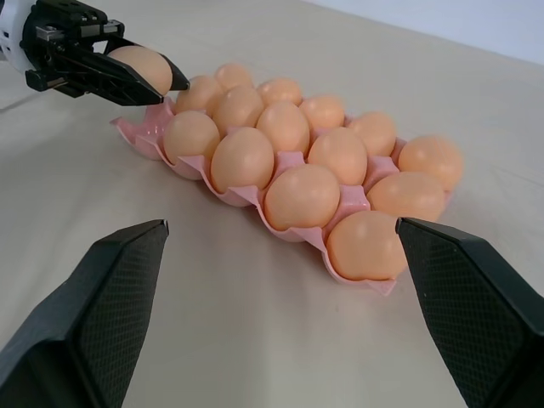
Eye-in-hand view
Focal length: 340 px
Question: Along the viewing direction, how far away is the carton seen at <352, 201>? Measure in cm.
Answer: Estimated at 20 cm.

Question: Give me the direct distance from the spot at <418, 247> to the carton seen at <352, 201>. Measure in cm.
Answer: Close to 11 cm.

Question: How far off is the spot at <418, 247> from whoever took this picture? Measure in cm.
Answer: Depth: 9 cm.

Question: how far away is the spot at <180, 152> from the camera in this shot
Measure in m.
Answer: 0.22 m, roughly.

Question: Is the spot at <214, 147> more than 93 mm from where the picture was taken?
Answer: yes

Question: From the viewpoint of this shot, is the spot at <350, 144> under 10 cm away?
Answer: no

